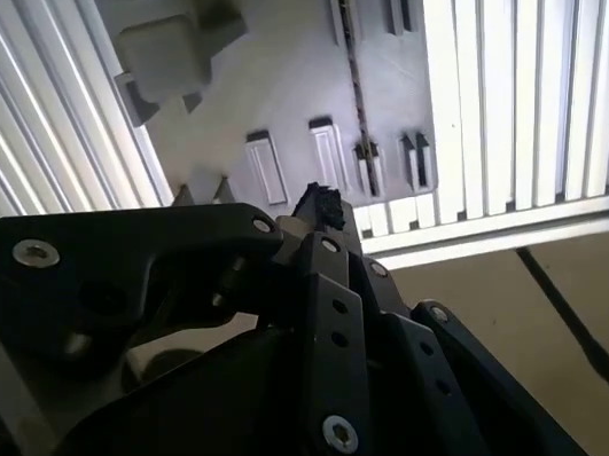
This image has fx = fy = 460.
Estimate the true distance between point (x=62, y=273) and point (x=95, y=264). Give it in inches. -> 0.2 in
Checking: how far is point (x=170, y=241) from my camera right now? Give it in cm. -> 8.8 cm
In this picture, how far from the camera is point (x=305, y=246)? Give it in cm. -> 11.5 cm
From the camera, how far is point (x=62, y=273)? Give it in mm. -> 70 mm
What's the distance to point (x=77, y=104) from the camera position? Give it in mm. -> 332 mm
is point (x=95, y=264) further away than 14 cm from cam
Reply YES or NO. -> NO
